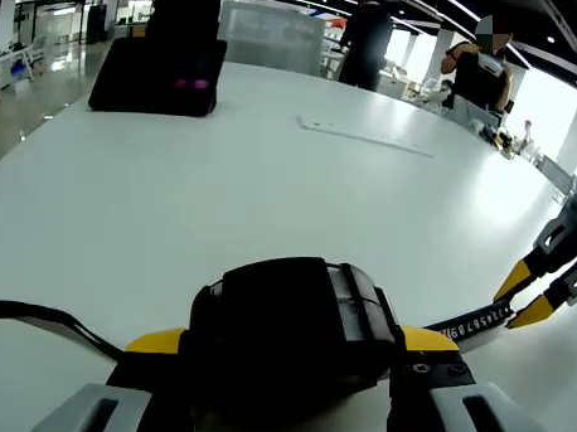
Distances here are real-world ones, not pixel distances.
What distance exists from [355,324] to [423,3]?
6.122 meters

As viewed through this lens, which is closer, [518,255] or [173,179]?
[173,179]

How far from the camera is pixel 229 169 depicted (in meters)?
0.293

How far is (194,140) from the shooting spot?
33.2cm

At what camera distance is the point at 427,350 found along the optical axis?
0.267 ft

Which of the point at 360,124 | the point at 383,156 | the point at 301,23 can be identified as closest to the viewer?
the point at 383,156

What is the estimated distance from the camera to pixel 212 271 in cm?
18.6

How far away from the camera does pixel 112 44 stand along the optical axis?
33.8 cm

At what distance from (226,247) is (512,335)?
293mm

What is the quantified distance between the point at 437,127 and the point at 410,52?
6031mm

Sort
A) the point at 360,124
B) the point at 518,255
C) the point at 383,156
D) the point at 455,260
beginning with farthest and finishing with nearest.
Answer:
the point at 360,124, the point at 383,156, the point at 518,255, the point at 455,260

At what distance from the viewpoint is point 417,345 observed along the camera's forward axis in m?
0.085

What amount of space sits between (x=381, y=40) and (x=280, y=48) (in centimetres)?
163.7

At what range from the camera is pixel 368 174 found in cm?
36.4

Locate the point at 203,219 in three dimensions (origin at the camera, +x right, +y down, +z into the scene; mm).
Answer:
(-74, 4, 223)

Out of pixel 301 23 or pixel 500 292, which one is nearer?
pixel 500 292

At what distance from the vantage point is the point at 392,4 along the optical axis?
4264mm

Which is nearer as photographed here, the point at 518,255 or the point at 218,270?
the point at 218,270

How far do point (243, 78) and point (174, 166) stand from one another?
51.7 cm

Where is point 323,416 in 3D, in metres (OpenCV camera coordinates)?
(0.018, 0.115, 0.120)

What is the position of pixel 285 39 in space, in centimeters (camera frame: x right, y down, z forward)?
(-2.0, -73.5, 93.8)

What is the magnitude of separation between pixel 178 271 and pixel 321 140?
1.055ft

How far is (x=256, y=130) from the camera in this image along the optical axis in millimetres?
395
